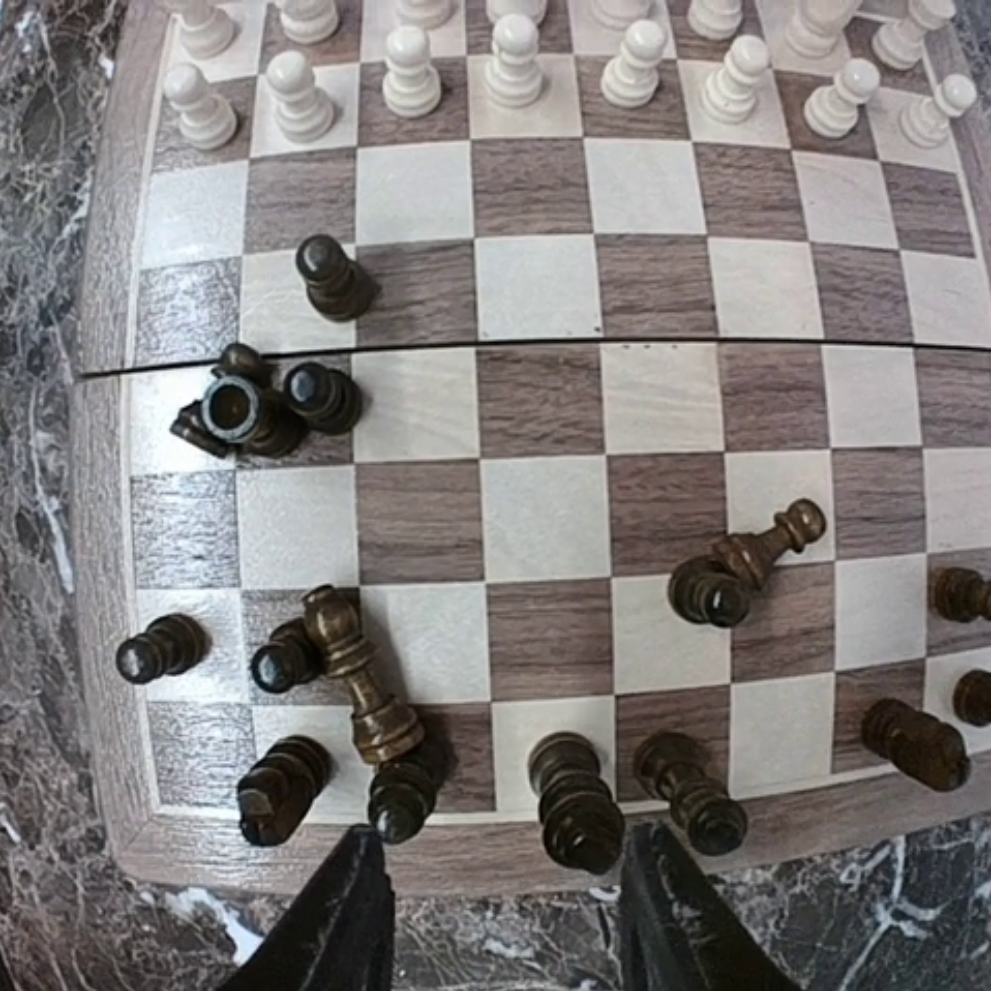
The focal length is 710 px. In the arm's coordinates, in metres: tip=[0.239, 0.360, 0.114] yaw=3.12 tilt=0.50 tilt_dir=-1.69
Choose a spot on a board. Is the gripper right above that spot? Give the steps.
Board: at (654, 325)
Going straight down, the gripper lands at: (492, 724)
Offset right in the picture ≈ 0.041 m
Offset up in the picture ≈ 0.099 m
Picture right, in the arm's axes = (cos(yaw), sin(yaw)) = (cos(3.12), sin(3.12)) = (-1.000, 0.022)
Picture up, in the arm's axes = (-sin(yaw), cos(yaw)) = (-0.022, -1.000)
Move = offset right · picture right + offset up · picture up = 0.041 · (-1.000, 0.022) + 0.099 · (-0.022, -1.000) = (-0.043, -0.098) m
New position = tip + move = (0.239, 0.360) + (-0.043, -0.098) = (0.196, 0.262) m
Distance to move = √((-0.043)² + (-0.098)²) = 0.107 m
Lined up (within 0.02 m)? 0.107 ≥ 0.02, so no
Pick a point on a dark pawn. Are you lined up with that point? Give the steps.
Dark pawn: at (172, 646)
Going straight down, the gripper lands at: (492, 724)
Offset right in the picture ≈ -0.077 m
Offset up in the picture ≈ 0.020 m
Picture right, in the arm's axes = (cos(yaw), sin(yaw)) = (cos(3.12), sin(3.12)) = (-1.000, 0.022)
Picture up, in the arm's axes = (-sin(yaw), cos(yaw)) = (-0.022, -1.000)
Move = offset right · picture right + offset up · picture up = -0.077 · (-1.000, 0.022) + 0.020 · (-0.022, -1.000) = (0.077, -0.022) m
New position = tip + move = (0.239, 0.360) + (0.077, -0.022) = (0.316, 0.338) m
Distance to move = √(0.077² + (-0.022)²) = 0.080 m
Lined up (within 0.02 m)? 0.080 ≥ 0.02, so no
